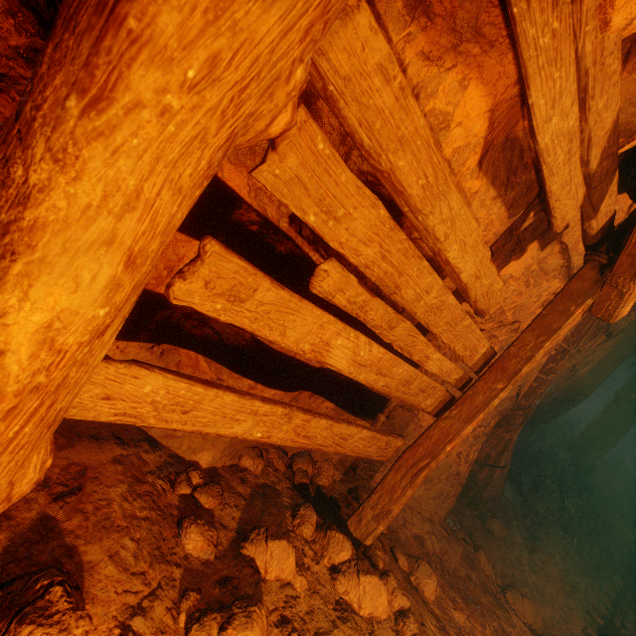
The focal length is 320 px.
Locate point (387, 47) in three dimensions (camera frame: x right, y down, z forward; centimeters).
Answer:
(21, -82, 96)

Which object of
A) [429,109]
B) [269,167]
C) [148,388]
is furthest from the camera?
[429,109]

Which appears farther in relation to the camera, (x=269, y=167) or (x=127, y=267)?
(x=269, y=167)

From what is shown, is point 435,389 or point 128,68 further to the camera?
point 435,389

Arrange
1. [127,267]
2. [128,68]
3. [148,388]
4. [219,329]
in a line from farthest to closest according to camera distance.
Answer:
[219,329] > [148,388] > [127,267] > [128,68]

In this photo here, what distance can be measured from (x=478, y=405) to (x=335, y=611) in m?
1.67

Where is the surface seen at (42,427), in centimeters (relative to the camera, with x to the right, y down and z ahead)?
(-67, 27, 77)

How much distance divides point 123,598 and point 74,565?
0.87 feet

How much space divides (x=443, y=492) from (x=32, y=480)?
4.18 m

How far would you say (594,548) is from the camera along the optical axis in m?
5.28

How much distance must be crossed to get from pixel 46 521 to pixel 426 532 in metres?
3.70

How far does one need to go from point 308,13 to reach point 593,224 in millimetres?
2581

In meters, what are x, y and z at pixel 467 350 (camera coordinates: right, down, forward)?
(1.09, 0.24, 2.32)

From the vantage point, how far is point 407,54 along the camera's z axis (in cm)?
138

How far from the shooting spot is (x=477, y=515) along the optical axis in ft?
15.9

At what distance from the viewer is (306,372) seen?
8.20 ft

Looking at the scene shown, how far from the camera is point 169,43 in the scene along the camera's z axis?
1.55 feet

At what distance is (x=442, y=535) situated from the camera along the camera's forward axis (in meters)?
3.78

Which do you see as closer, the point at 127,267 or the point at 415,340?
the point at 127,267

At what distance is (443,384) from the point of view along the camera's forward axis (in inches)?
142

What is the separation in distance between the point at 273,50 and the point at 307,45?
10 cm

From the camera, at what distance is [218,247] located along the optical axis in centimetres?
104

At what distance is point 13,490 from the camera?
844 millimetres
